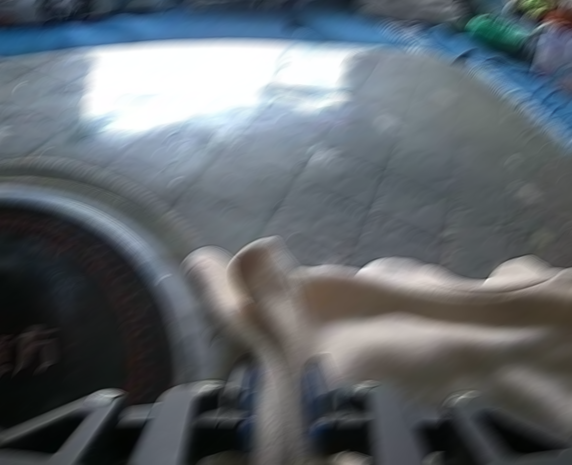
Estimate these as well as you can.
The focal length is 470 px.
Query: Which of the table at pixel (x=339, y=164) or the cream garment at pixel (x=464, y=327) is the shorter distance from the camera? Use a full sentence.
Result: The table at pixel (x=339, y=164) and the cream garment at pixel (x=464, y=327) differ in depth, and the closer of them is the cream garment.
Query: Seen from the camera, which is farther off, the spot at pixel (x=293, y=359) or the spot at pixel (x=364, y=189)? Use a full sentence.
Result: Depth comparison of the spot at pixel (x=293, y=359) and the spot at pixel (x=364, y=189): the farther is the spot at pixel (x=364, y=189).
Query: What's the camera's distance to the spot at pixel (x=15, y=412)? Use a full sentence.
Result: The spot at pixel (x=15, y=412) is at a depth of 16.9 centimeters.
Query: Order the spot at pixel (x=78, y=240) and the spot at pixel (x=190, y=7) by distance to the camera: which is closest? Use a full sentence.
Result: Looking at the spot at pixel (x=78, y=240) and the spot at pixel (x=190, y=7), what sits nearer the lens is the spot at pixel (x=78, y=240).
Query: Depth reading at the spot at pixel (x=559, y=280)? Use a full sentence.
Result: From the lens, the spot at pixel (x=559, y=280) is about 20.5 centimeters away.
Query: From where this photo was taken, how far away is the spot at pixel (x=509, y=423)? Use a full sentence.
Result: Measured from the camera, the spot at pixel (x=509, y=423) is 8.0 centimeters away.
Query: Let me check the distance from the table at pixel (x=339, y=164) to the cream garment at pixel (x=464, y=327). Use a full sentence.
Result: The distance of the table at pixel (x=339, y=164) from the cream garment at pixel (x=464, y=327) is about 17.5 centimeters.
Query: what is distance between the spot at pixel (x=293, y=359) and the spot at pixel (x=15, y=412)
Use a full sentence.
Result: The straight-line distance between the spot at pixel (x=293, y=359) and the spot at pixel (x=15, y=412) is 12.8 centimeters.
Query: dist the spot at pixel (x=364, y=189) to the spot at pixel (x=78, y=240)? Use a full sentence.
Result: A straight line from the spot at pixel (x=364, y=189) to the spot at pixel (x=78, y=240) would be 19.5 centimeters long.
